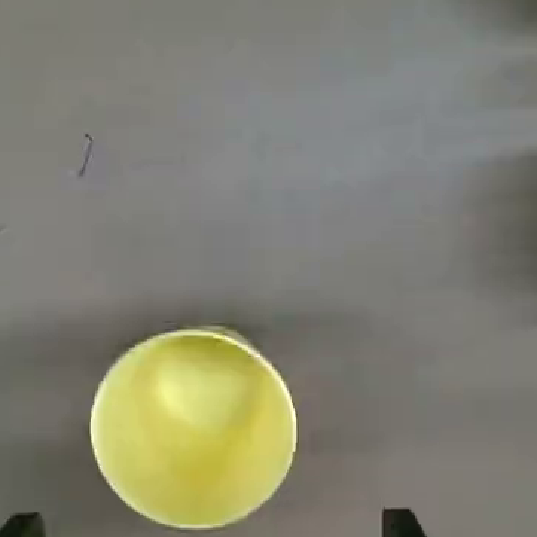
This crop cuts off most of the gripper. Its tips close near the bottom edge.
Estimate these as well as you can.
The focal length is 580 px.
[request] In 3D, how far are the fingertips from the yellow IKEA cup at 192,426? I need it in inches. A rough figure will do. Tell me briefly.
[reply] Close to 5 in.
